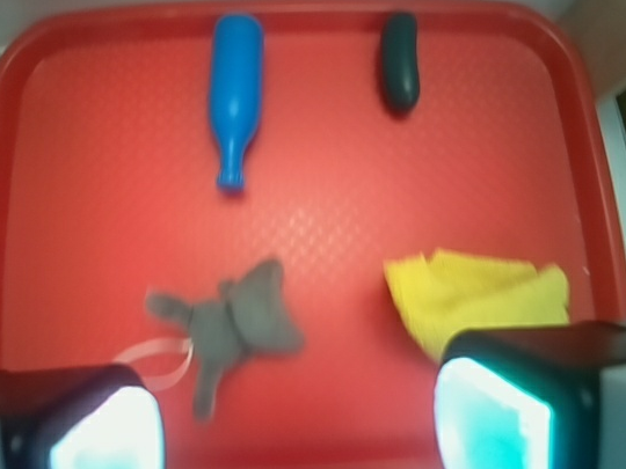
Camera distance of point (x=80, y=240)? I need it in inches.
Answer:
The camera is 9.2 in from point (x=80, y=240).
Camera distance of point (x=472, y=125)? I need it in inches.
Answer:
The camera is 10.2 in from point (x=472, y=125).
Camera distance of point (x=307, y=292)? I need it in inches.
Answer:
The camera is 9.1 in from point (x=307, y=292).
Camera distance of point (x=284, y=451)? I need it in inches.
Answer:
The camera is 8.3 in from point (x=284, y=451).
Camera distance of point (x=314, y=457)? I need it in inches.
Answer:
The camera is 8.2 in from point (x=314, y=457).
